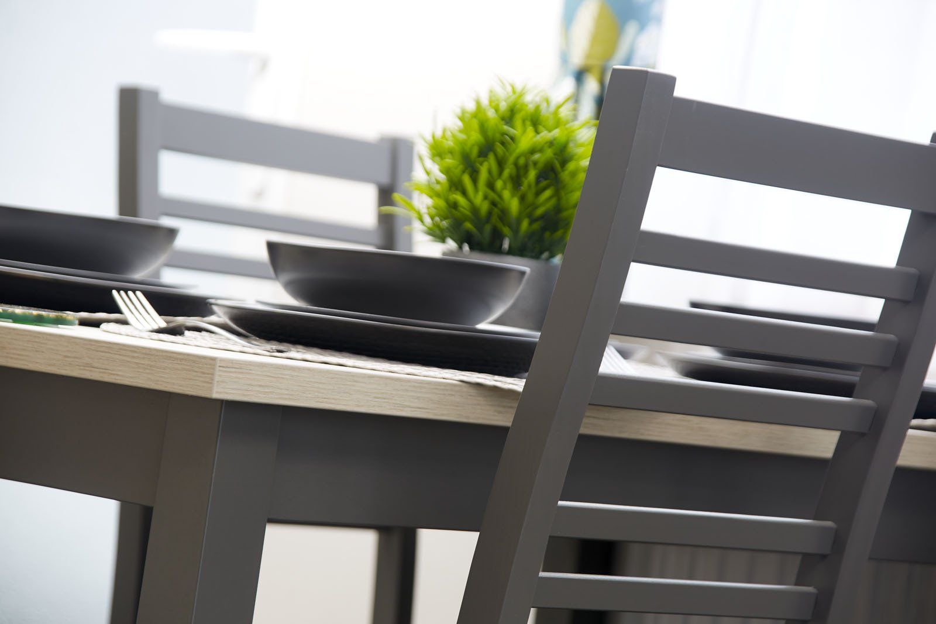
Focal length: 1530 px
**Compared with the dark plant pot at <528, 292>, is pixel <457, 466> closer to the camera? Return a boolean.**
True

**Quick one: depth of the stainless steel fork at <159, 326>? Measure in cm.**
About 124.1 cm.

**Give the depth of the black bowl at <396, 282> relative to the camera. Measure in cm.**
About 128.8 cm.

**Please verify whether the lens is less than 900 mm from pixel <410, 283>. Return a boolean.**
False

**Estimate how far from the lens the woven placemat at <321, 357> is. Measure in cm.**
About 117.1 cm.

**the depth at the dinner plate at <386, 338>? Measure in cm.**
About 123.1 cm.

